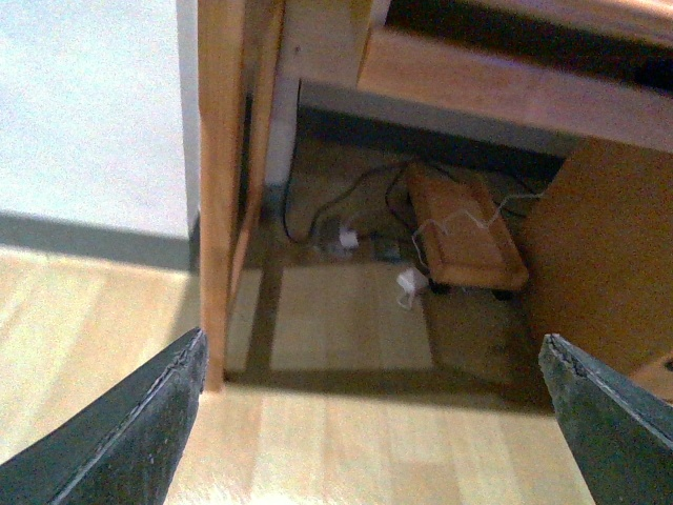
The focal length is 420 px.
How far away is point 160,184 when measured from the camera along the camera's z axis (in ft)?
2.548

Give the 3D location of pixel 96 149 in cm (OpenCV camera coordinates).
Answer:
(-41.4, -18.8, 71.9)

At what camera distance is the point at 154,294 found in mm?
880

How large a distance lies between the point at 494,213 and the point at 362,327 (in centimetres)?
58.3

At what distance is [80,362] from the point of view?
753 millimetres

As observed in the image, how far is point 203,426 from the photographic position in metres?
0.717

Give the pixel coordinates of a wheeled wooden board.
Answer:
(462, 231)

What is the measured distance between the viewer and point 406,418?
807 millimetres

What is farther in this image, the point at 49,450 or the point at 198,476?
the point at 198,476

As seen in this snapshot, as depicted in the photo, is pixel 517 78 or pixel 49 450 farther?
pixel 517 78

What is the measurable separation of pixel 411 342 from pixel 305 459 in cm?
35.5

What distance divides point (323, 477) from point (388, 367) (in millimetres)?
266

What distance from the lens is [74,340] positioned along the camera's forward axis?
78.0 centimetres

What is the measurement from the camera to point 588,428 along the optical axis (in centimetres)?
8.5

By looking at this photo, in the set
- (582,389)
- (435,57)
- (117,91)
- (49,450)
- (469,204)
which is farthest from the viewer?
(469,204)

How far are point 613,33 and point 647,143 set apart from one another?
11.1 cm

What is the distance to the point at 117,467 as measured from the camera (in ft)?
0.220

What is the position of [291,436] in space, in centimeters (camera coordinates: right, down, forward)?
(-7.8, 31.3, 73.7)
